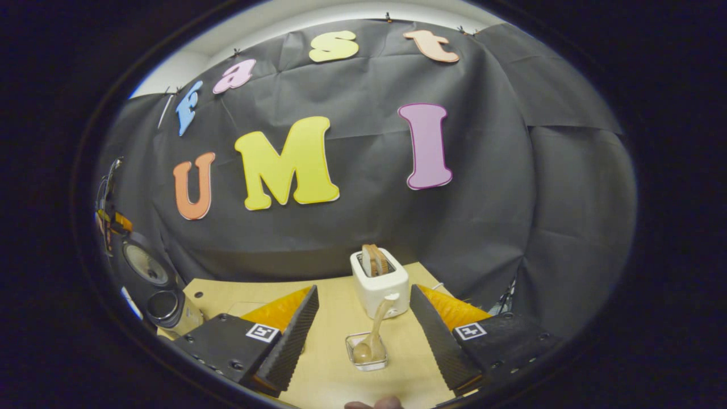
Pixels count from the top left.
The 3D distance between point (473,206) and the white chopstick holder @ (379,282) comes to 43 cm.
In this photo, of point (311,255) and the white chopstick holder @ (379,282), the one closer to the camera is the white chopstick holder @ (379,282).
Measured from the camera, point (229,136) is 51 cm away.
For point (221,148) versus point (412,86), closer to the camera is point (412,86).
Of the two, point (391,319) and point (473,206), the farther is point (473,206).
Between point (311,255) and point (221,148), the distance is 59 cm.
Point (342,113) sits 49 cm from the camera.
